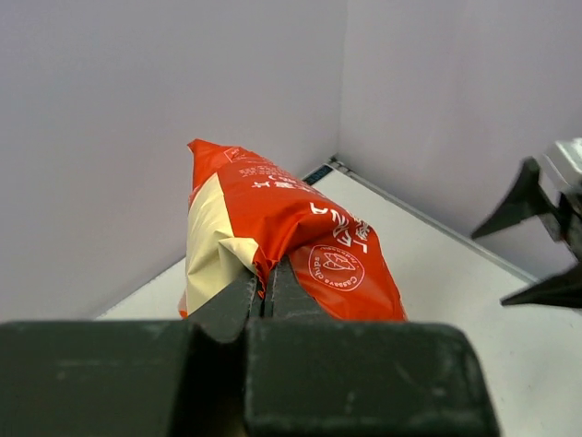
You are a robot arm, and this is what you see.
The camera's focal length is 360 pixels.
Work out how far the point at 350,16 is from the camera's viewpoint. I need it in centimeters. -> 72.2 cm.
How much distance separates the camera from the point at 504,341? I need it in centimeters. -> 62.0 cm.
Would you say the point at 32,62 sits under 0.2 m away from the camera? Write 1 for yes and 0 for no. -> 0
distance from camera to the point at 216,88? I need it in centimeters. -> 61.9 cm.
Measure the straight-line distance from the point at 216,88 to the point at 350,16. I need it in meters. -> 0.324 m.
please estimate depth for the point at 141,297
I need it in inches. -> 28.4 in.
